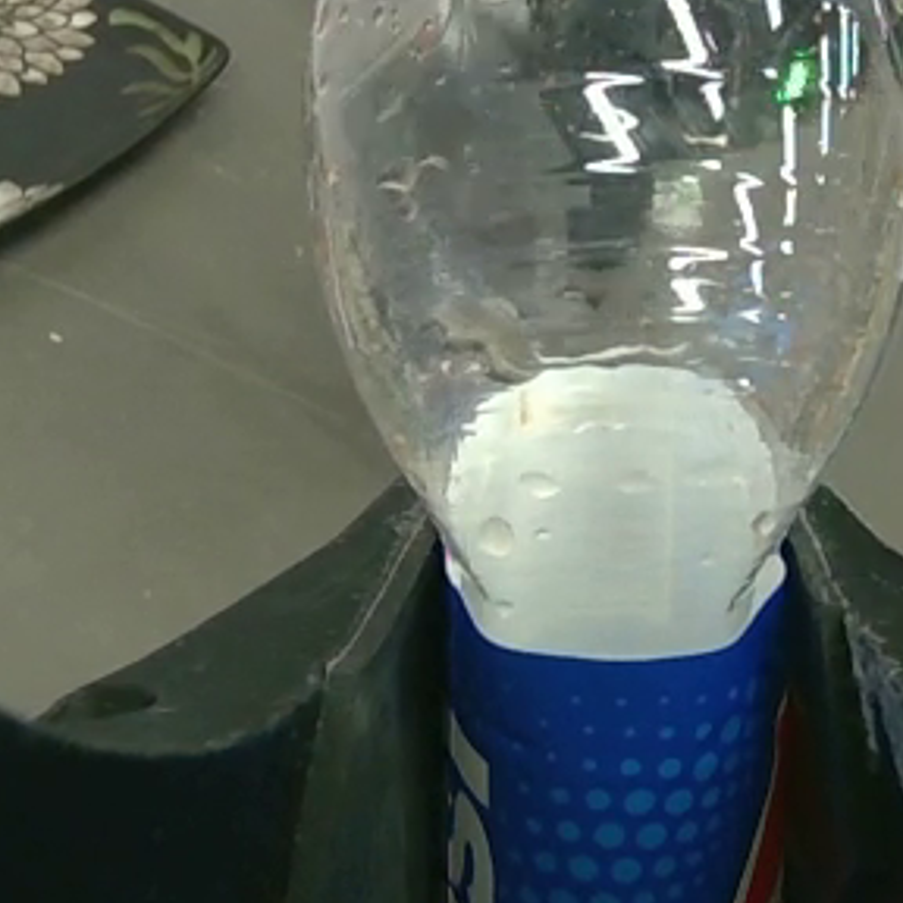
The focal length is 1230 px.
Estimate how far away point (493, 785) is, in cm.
9.4
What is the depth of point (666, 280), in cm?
8.8
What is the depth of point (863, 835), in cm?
7.7
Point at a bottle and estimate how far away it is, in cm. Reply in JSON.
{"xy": [622, 73], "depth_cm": 8.7}
